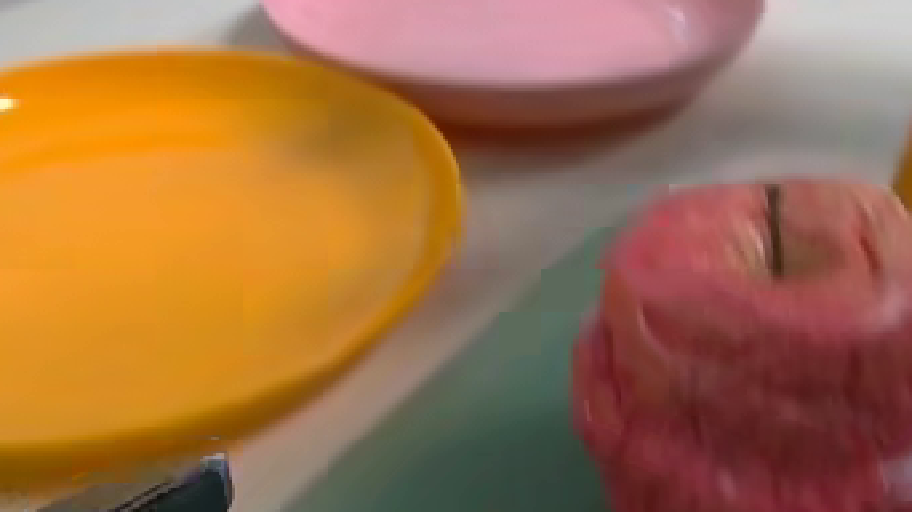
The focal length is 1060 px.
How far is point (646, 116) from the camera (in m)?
0.370
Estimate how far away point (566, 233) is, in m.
0.309
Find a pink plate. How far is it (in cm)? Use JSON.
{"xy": [518, 17], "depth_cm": 42.2}
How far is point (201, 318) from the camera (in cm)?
27.2
